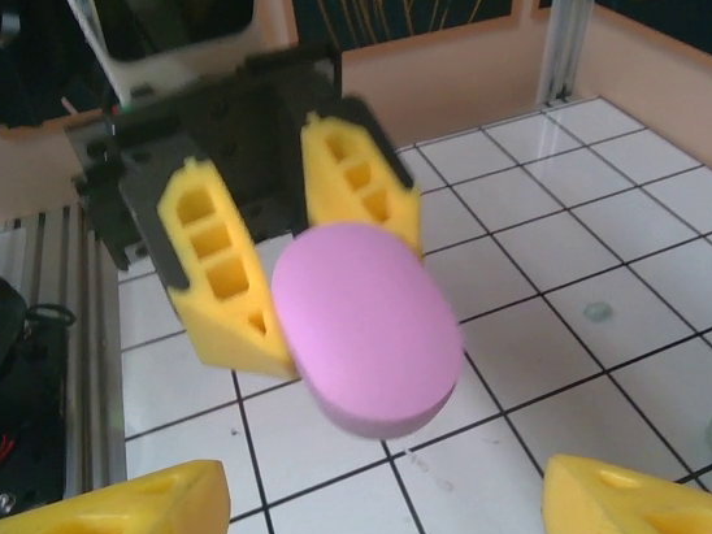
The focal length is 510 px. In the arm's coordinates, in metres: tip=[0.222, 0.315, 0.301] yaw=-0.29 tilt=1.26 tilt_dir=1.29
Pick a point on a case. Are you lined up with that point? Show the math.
Case: pixel (368, 330)
Where the gripper would land if it went straight down: below the picture
Error right in the picture ~ -0.003 m
Error up in the picture ~ 0.039 m
Picture right, in the arm's axes = (cos(yaw), sin(yaw)) = (cos(-0.29), sin(-0.29)) = (0.958, -0.286)
Picture up, in the arm's axes = (-sin(yaw), cos(yaw)) = (0.286, 0.958)
Move = error right * picture right + error up * picture up = -0.003 * (0.958, -0.286) + 0.039 * (0.286, 0.958) = (0.008, 0.038) m
Goal = tip + move = (0.222, 0.315) + (0.008, 0.038) = (0.230, 0.353) m
Length of the move = sqrt(0.008**2 + 0.038**2) = 0.039 m
Lined up (within 0.02 m)? 0.039 >= 0.02, so no
